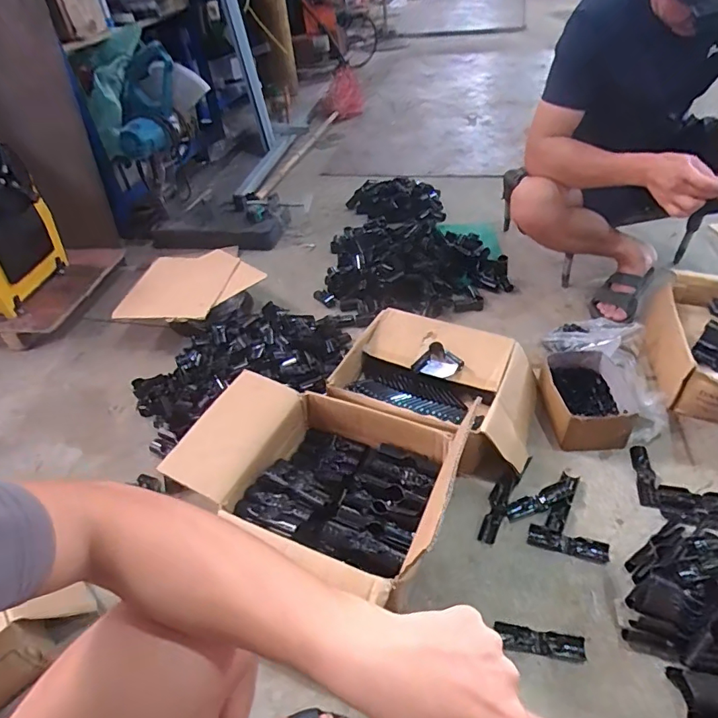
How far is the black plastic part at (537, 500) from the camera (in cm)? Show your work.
Edges: (506, 518), (578, 478)
Actual size ≈ 15.2 cm
Apparent size = √((578 - 506)² + (518 - 478)²) = 82 px
Focal length ≈ 480 px
Distance = focal length × actual size / apparent size = 480 × 15.2 / 82 = 89.0 cm
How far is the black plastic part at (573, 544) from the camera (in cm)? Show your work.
Edges: (527, 534), (609, 556)
Actual size ≈ 14.5 cm
Apparent size = √((609 - 527)² + (556 - 534)²) = 85 px
Distance = focal length × actual size / apparent size = 480 × 14.5 / 85 = 81.9 cm
